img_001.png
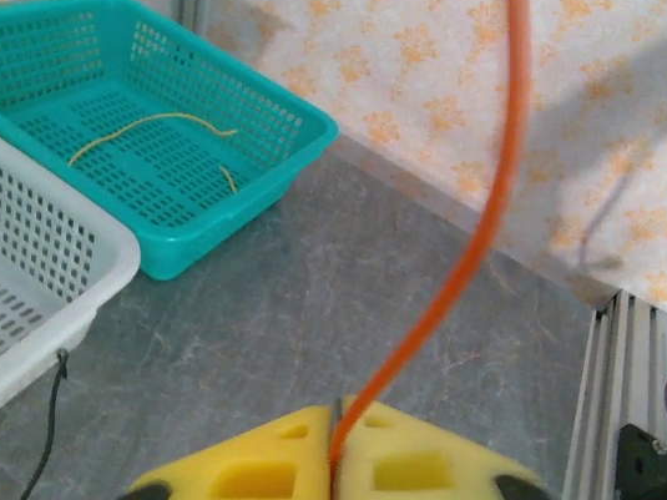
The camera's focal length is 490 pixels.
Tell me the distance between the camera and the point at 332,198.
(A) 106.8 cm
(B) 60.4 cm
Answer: (B) 60.4 cm
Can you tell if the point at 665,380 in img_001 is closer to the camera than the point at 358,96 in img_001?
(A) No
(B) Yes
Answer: (B) Yes
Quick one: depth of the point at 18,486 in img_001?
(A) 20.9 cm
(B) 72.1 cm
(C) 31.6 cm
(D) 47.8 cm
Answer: (C) 31.6 cm
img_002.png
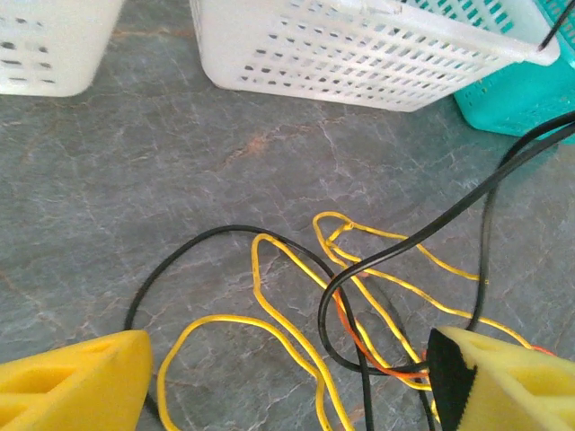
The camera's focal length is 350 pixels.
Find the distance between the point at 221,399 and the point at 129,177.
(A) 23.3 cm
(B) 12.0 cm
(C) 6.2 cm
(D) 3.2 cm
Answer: (B) 12.0 cm
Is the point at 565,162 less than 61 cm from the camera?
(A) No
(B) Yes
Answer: (B) Yes
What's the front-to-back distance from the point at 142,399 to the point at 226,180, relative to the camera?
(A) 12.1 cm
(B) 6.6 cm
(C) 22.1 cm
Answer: (A) 12.1 cm
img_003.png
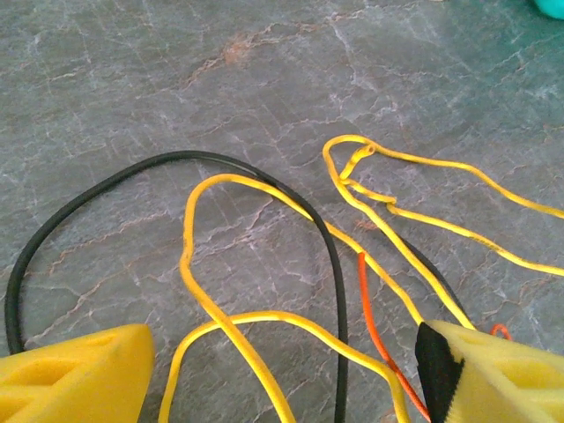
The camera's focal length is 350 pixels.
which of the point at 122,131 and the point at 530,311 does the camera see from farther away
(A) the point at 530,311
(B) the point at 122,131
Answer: (A) the point at 530,311
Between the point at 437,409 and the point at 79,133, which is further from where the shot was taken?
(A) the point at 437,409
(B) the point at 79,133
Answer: (B) the point at 79,133
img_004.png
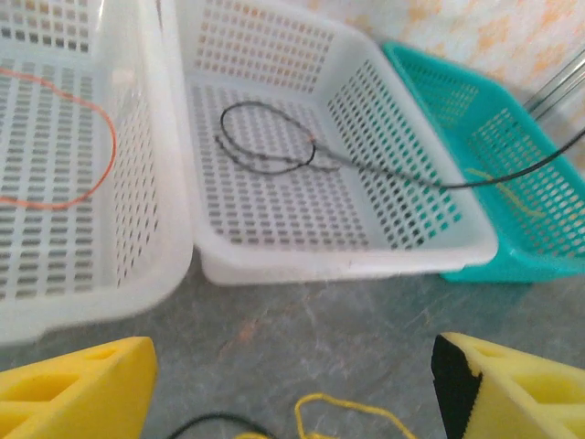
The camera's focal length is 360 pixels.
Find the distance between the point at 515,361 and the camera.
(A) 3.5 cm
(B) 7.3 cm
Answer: (B) 7.3 cm
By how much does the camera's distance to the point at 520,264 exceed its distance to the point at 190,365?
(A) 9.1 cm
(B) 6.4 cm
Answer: (B) 6.4 cm
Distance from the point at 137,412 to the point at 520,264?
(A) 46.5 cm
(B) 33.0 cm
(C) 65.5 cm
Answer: (B) 33.0 cm
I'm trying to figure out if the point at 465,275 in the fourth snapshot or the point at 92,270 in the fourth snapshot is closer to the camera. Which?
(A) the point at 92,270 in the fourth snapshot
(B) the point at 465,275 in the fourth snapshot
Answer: (A) the point at 92,270 in the fourth snapshot
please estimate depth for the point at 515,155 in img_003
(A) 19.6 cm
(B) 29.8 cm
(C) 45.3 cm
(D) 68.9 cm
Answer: (A) 19.6 cm
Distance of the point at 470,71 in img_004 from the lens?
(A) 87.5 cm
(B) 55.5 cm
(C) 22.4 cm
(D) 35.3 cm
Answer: (B) 55.5 cm
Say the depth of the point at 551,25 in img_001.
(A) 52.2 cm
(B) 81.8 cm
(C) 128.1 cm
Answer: (A) 52.2 cm
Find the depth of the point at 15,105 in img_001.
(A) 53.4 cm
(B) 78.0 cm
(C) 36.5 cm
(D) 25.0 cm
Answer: (A) 53.4 cm
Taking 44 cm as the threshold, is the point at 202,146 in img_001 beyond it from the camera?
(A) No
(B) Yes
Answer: (B) Yes
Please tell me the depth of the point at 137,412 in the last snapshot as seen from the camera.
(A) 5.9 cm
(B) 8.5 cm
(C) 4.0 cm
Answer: (B) 8.5 cm
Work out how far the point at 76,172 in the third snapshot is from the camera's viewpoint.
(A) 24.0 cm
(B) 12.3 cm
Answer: (B) 12.3 cm
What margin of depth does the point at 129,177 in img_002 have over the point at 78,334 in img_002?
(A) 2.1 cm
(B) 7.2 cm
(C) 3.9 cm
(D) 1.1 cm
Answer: (C) 3.9 cm
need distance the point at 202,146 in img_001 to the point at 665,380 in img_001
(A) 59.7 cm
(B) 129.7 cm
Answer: (A) 59.7 cm
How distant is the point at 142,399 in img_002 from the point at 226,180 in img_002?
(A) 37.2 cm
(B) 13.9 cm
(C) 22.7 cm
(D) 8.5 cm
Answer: (B) 13.9 cm
